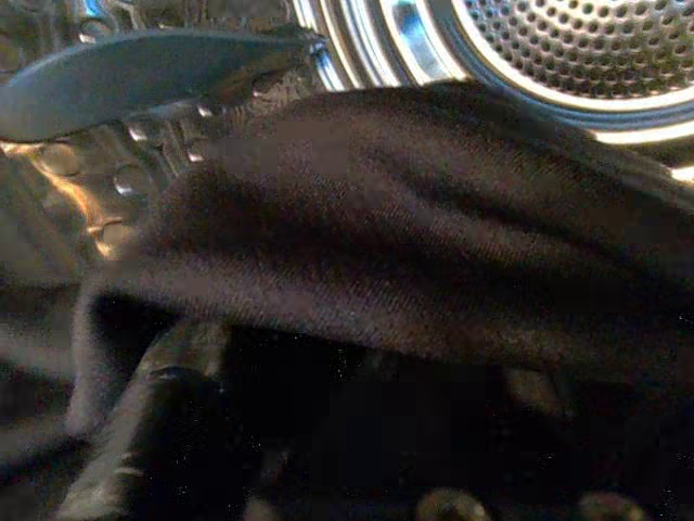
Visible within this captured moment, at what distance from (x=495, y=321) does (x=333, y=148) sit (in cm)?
3.3

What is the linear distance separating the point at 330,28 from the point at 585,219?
43.9 cm

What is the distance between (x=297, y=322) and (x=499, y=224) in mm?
31

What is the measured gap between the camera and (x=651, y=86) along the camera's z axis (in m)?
0.370

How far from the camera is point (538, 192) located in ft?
0.203

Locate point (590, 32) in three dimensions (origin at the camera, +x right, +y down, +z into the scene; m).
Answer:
(0.211, -0.192, 0.377)

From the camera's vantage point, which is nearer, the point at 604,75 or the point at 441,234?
the point at 441,234

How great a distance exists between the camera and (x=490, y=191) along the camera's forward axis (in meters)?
0.062

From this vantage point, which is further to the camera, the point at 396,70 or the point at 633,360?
the point at 396,70

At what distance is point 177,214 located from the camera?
0.062 m

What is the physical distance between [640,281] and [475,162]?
0.028 m

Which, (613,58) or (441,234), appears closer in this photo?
(441,234)

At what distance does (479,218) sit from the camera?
61 mm

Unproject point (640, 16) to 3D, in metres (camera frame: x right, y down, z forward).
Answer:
(0.241, -0.195, 0.358)

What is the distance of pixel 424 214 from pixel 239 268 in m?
0.026

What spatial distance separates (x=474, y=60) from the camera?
426mm

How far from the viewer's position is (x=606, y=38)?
372 mm

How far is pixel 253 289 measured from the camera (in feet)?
0.181

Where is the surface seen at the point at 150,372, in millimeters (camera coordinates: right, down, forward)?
(-24, 15, 54)

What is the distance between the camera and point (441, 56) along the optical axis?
0.435m
